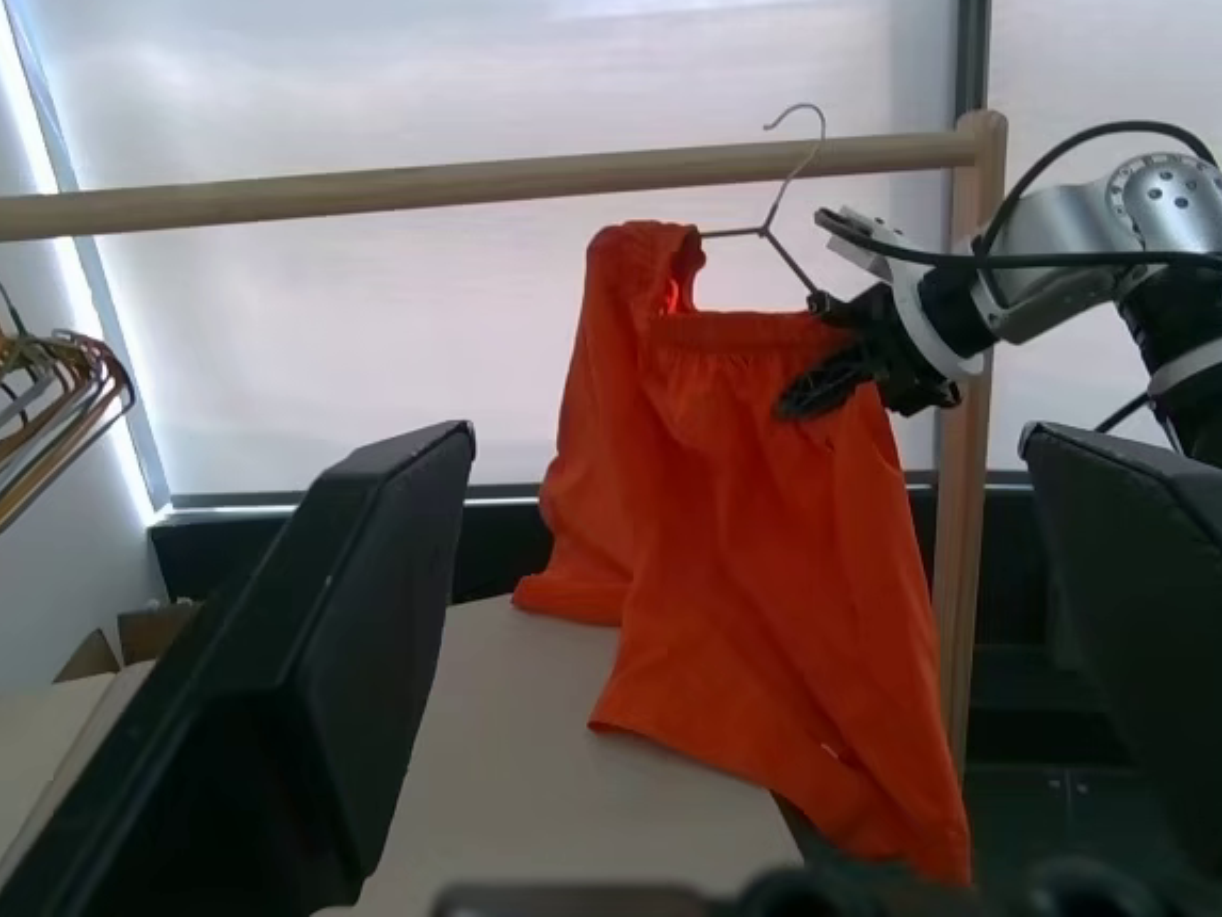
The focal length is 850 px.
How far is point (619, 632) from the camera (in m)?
0.557
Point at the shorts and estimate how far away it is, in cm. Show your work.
Position in the image: (743, 532)
Opposite edges: (659, 223), (751, 781)
Size in the image = sqrt((751 - 659)^2 + (781 - 223)^2) = 566 px
Real size: about 37.6 cm
Distance from the camera = focal length * real size / size in the image = 850 * 37.6 / 566 = 56.5 cm
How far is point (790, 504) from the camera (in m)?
0.527
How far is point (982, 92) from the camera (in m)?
1.188
